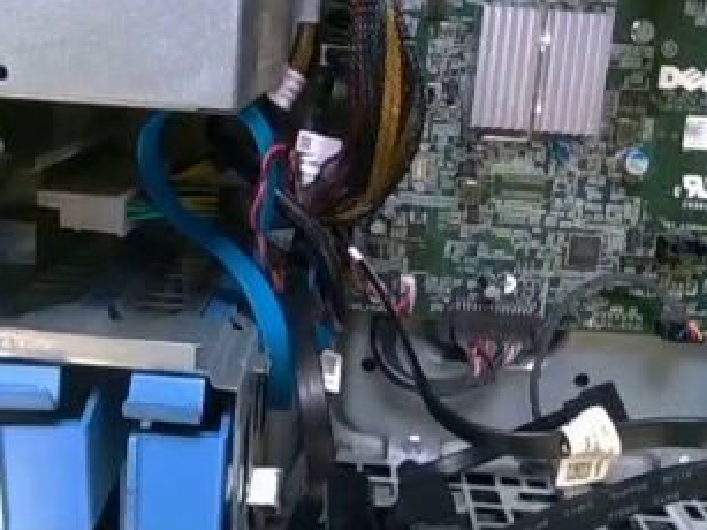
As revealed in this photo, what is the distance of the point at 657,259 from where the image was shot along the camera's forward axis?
1.077 ft

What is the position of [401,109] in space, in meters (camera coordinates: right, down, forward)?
(0.013, -0.041, 0.242)

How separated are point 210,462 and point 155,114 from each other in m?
0.096

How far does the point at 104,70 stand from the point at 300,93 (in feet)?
0.443

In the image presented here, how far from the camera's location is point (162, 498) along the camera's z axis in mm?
201

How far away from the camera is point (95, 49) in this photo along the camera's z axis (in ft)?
0.551

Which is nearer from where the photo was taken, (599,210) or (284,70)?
(284,70)

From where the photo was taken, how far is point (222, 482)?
203 millimetres

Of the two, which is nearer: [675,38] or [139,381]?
[139,381]

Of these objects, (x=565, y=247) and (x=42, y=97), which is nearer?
(x=42, y=97)

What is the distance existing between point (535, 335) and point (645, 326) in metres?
0.041

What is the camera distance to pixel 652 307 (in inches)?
13.16

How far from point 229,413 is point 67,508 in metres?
0.042

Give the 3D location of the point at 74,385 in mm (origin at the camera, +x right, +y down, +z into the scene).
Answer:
(-62, 27, 202)

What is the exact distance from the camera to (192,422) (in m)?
0.192

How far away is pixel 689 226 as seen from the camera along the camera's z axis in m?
0.327

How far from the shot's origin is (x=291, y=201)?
243mm

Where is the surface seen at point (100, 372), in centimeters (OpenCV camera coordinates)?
(-5.9, 2.5, 21.0)

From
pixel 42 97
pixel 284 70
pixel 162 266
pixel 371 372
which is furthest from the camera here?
pixel 371 372

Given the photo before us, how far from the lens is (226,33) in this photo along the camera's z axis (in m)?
0.168

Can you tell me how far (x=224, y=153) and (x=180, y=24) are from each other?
0.090 m

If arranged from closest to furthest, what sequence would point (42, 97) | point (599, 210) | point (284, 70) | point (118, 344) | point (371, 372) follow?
point (42, 97) → point (118, 344) → point (284, 70) → point (599, 210) → point (371, 372)

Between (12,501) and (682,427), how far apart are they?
0.158 m
